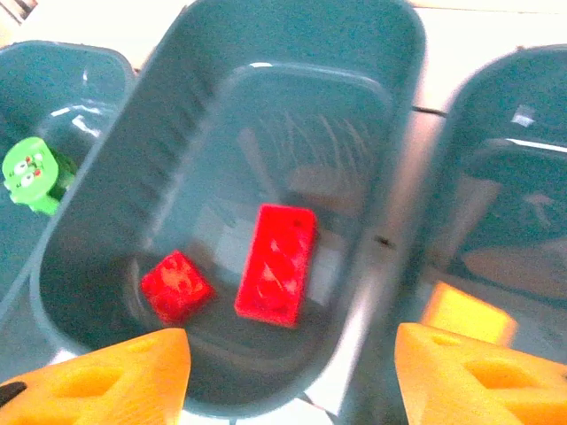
[request] Give the pixel coordinates of a yellow lego.
[reply] (467, 312)
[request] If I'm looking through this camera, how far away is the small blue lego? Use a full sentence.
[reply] I'd need a view that shows the small blue lego, and this one doesn't.
[request] Work out whether the spot at pixel (108, 38) or the spot at pixel (35, 278) is the more distant one. Use a full sentence.
[reply] From the camera's viewpoint, the farther of the spot at pixel (108, 38) and the spot at pixel (35, 278) is the spot at pixel (108, 38).
[request] Please report the distance between the lens and the spot at pixel (256, 282). Use a full sentence.
[reply] The depth of the spot at pixel (256, 282) is 19.3cm.
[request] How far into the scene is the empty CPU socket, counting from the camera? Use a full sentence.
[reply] I'd need a view that shows the empty CPU socket, and this one doesn't.
